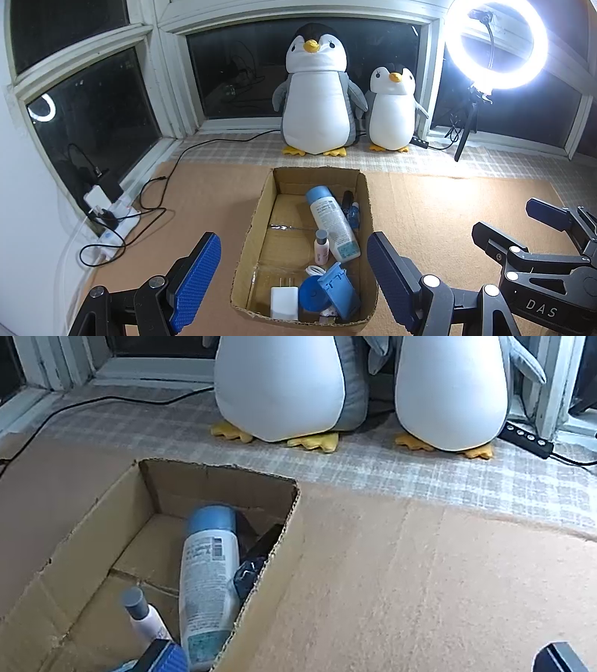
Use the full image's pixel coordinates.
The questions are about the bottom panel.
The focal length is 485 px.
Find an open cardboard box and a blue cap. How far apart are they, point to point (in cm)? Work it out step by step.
Open cardboard box: at (44, 598), depth ~ 31.1 cm
Blue cap: at (212, 520), depth ~ 37.9 cm
Offset across the image ~ 13.6 cm
Depth offset = 37.9 - 31.1 = 6.8 cm
Distance = sqrt(offset across the image**2 + depth offset**2) = sqrt(13.6**2 + 6.8**2) = 15.2 cm
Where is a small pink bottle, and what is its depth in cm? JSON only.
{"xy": [146, 615], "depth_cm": 28.6}
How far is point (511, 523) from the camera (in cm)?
43.1
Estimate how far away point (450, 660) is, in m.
0.33
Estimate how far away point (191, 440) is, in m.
0.54
